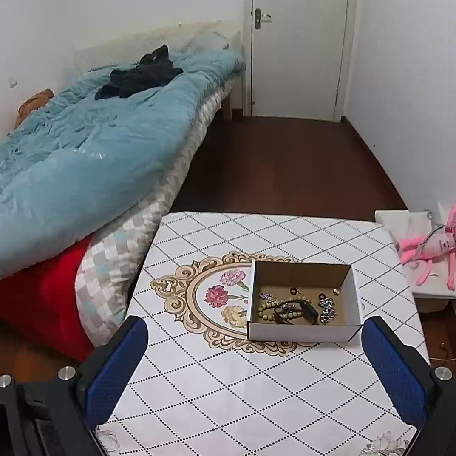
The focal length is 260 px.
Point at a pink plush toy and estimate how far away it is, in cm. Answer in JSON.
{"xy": [453, 237], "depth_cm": 77.5}
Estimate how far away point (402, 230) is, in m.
0.962
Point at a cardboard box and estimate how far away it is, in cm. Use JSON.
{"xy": [273, 278], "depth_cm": 48.2}
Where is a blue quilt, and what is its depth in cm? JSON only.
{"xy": [82, 159], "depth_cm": 49.5}
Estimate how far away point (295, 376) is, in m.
0.377
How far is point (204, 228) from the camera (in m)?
0.604
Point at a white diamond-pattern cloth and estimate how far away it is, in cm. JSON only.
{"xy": [205, 417], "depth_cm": 32.6}
